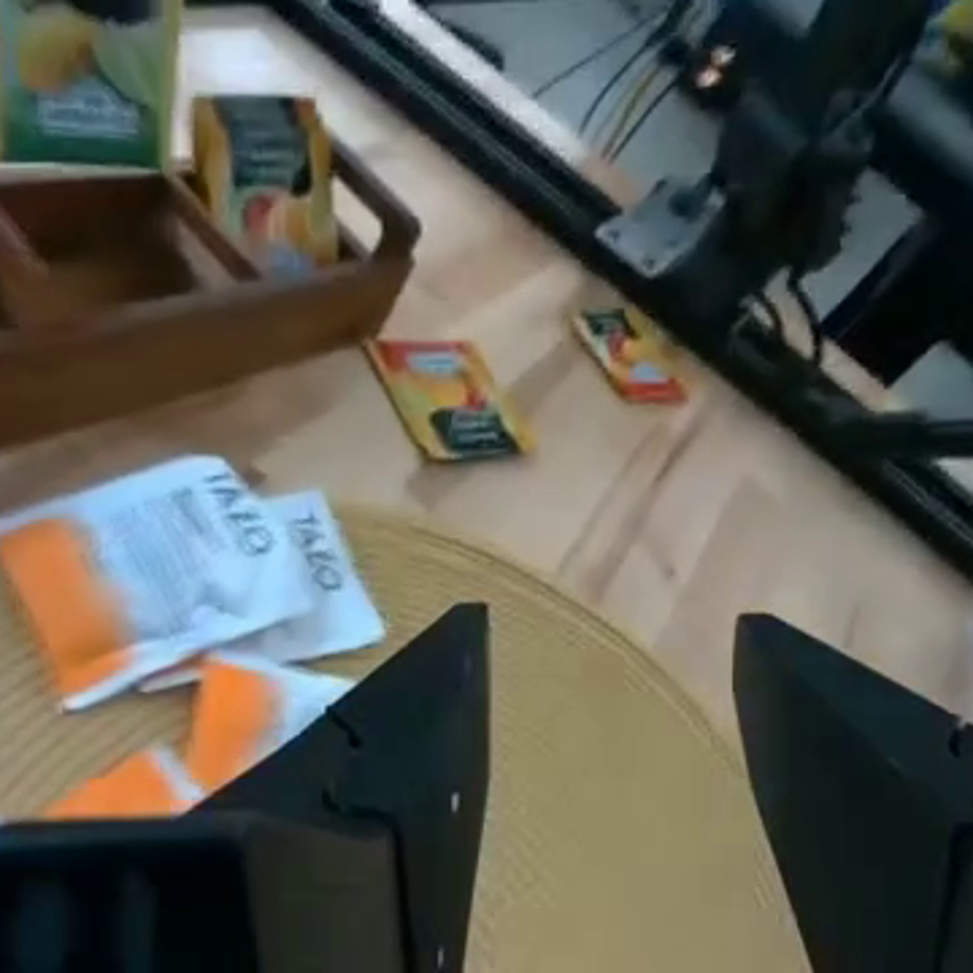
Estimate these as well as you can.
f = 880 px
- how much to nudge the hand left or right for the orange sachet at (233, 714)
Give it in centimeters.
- left 10.5 cm
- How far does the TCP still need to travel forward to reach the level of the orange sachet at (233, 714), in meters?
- 0.128 m
